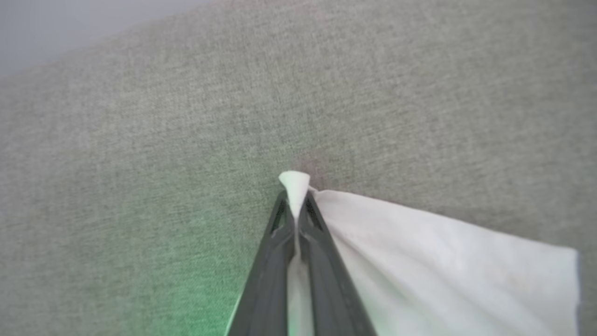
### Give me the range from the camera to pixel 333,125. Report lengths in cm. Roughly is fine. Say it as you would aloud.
ten centimetres

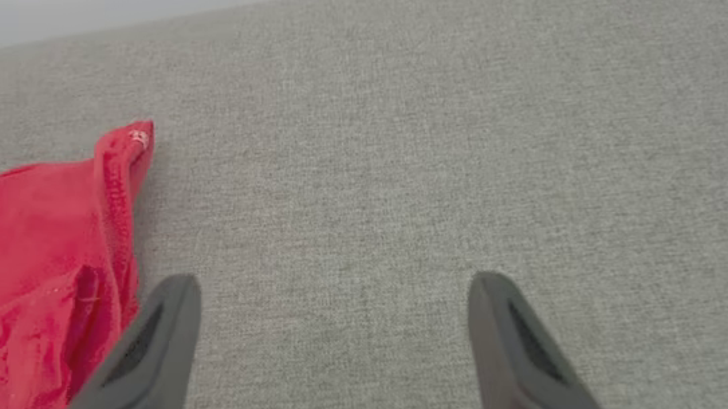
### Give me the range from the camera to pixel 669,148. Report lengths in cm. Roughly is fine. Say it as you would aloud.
twenty-six centimetres

